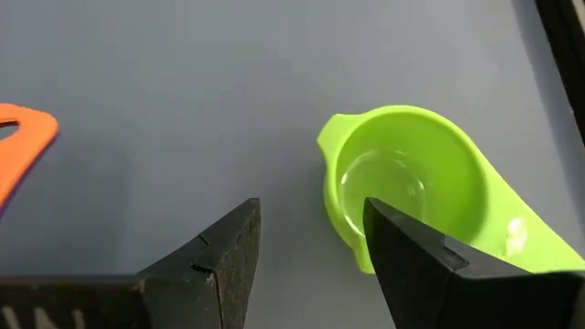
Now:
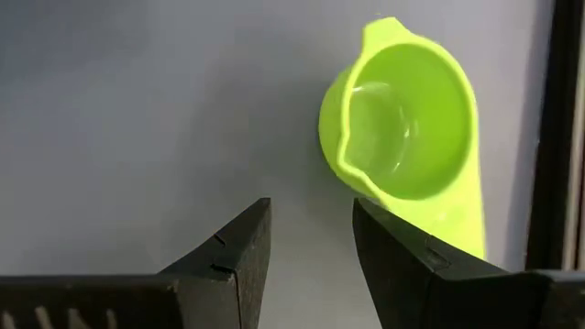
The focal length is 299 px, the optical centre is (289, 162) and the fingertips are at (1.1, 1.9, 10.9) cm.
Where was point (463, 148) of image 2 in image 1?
[478, 182]
